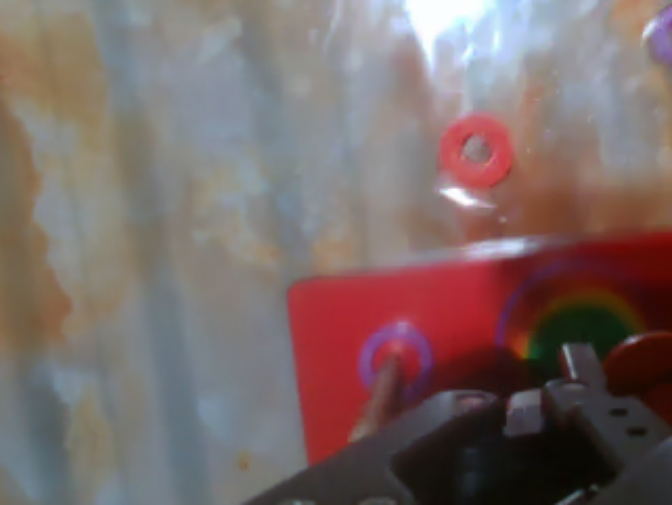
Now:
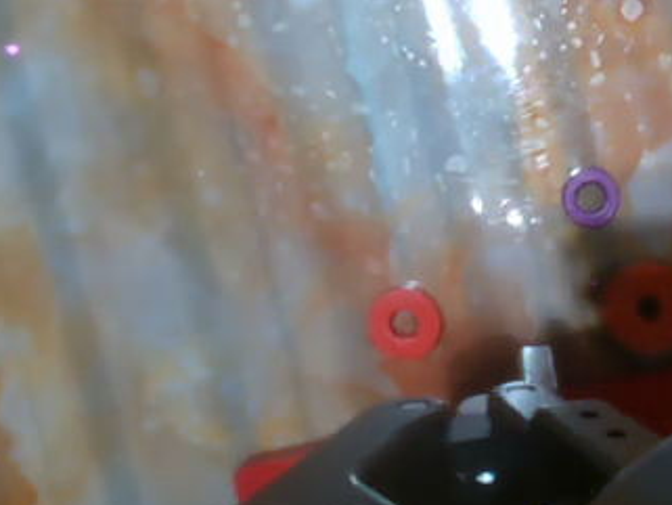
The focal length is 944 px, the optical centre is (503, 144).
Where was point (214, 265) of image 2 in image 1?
[282, 72]
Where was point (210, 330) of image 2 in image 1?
[272, 140]
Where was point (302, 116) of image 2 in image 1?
out of view
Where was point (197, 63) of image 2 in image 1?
out of view
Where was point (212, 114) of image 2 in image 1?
out of view
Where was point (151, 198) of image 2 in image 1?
out of view
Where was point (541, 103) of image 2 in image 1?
out of view
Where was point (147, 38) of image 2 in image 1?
out of view
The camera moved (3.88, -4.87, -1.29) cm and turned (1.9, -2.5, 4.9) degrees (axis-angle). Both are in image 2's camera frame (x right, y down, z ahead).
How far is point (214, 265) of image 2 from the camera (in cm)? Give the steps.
Same point in image 1: (282, 72)
Lens distortion: small
Without the rotation = (282, 72) rotated by (-1.9, 2.5, -4.9) degrees = (321, 121)
Disparity in y = 121 − 265 = -144 px
Pixels from centre = 121 − 144 = -23 px
Depth = (focal length × move down − pixels from centre × move ahead) / disparity = (944 × (-4.87) − (-23) × (-1.29)) / (-144) = (-4597.28 − 29.67) / (-144) = -4626.95 / (-144) = 32.1 cm
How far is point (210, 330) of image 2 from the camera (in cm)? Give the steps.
Same point in image 1: (272, 140)
Lens distortion: small
Without the rotation = (272, 140) rotated by (-1.9, 2.5, -4.9) degrees = (317, 189)
Disparity in y = 189 − 330 = -141 px
Pixels from centre = 189 − 144 = 45 px
Depth = (focal length × move down − pixels from centre × move ahead) / disparity = (944 × (-4.87) − 45 × (-1.29)) / (-141) = (-4597.28 − (-58.05)) / (-141) = -4539.23 / (-141) = 32.2 cm
